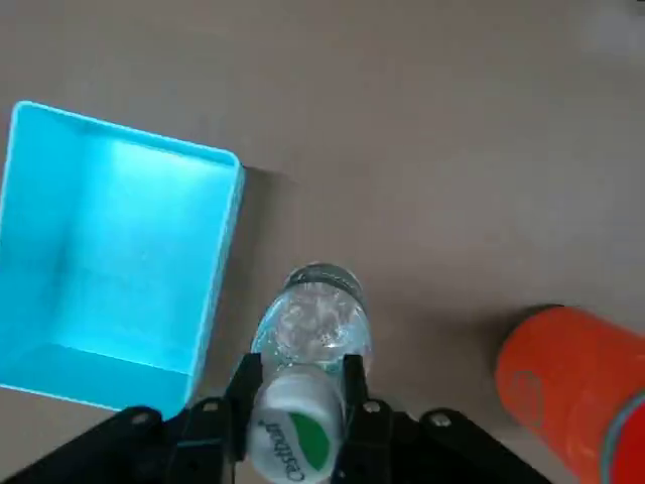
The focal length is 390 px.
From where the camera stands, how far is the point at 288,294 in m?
0.20

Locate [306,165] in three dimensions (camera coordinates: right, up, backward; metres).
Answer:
(-0.023, 0.108, -0.518)

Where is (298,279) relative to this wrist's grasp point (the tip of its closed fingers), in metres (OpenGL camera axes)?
(-0.006, 0.033, -0.062)

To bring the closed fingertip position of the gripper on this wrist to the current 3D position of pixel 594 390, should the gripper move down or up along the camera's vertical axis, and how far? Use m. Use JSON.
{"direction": "down", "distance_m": 0.089}

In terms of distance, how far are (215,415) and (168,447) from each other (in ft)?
0.05

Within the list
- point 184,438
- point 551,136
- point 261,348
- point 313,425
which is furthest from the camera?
point 551,136

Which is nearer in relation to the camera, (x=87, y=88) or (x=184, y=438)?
(x=184, y=438)

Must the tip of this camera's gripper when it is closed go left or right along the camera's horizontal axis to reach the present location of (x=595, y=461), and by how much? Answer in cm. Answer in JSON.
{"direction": "right", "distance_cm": 25.4}

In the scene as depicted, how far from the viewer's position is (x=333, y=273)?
22.5cm

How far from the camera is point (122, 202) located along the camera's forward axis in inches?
20.35

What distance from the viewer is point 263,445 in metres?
0.12

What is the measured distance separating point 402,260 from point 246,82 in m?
0.31

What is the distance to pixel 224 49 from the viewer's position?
1.624ft

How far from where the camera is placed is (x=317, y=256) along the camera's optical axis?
533 mm

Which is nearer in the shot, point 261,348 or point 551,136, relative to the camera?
point 261,348

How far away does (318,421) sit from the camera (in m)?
0.12

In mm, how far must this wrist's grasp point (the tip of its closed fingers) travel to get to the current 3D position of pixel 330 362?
13

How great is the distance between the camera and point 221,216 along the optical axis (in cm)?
52.4

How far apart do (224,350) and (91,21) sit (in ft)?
1.50

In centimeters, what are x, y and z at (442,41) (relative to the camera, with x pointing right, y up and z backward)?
(15.4, 26.7, -50.3)

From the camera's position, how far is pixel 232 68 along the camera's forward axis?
49.8 centimetres

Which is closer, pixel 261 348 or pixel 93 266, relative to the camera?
pixel 261 348

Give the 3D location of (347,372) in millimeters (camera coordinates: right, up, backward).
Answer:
(8, -42, -131)

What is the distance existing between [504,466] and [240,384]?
7.7 cm

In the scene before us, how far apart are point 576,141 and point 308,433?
22.49 inches

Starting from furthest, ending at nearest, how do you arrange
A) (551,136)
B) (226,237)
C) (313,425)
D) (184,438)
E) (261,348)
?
(551,136) → (226,237) → (261,348) → (313,425) → (184,438)

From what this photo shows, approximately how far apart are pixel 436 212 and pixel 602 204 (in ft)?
0.77
